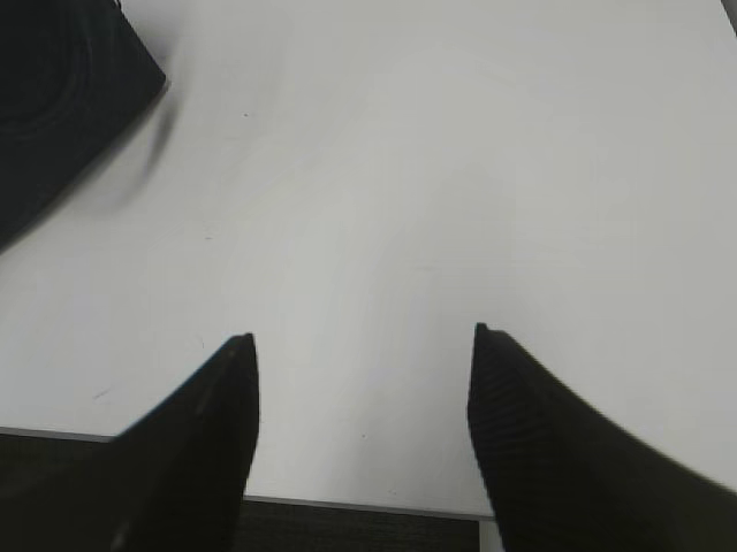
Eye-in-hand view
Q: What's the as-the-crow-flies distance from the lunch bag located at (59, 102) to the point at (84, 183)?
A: about 2.9 inches
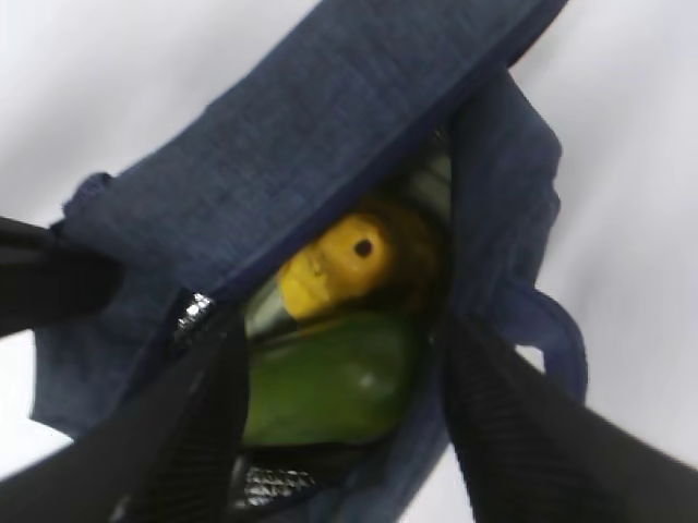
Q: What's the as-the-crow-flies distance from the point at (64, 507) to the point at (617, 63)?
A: about 14.2 inches
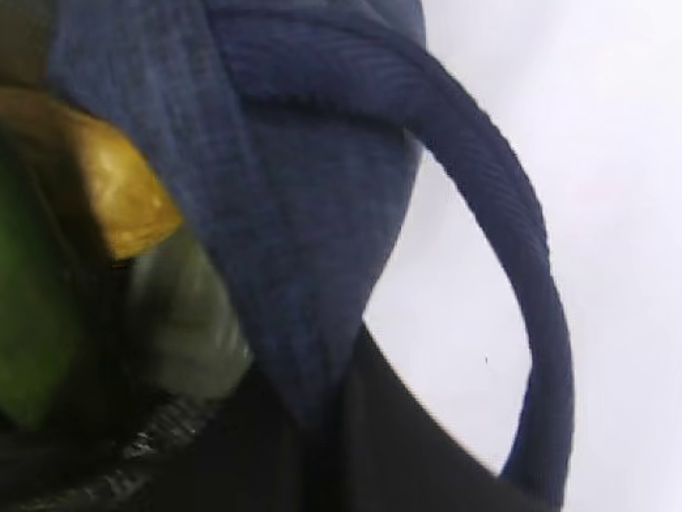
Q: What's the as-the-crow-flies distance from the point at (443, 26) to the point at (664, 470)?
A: about 10.6 inches
